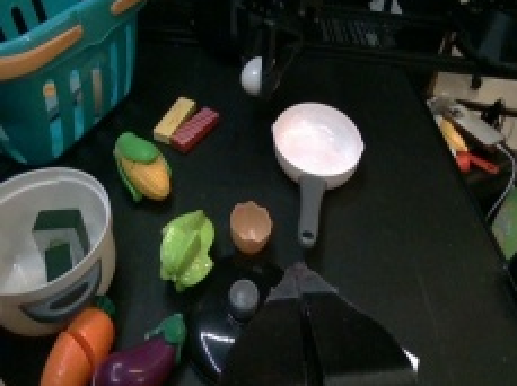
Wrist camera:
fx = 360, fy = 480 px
The Euclidean distance from the egg at (258, 75) to the pan at (314, 143) measures 10.3 cm.
The true width of the small brown cup at (249, 226) is 4.1 cm.
Comparing how far the pan at (314, 143) and the white bowl at (16, 305) are from the camera, the nearer is the white bowl.
For the small brown cup at (249, 226) versus the egg at (258, 75), the deeper object is the egg.
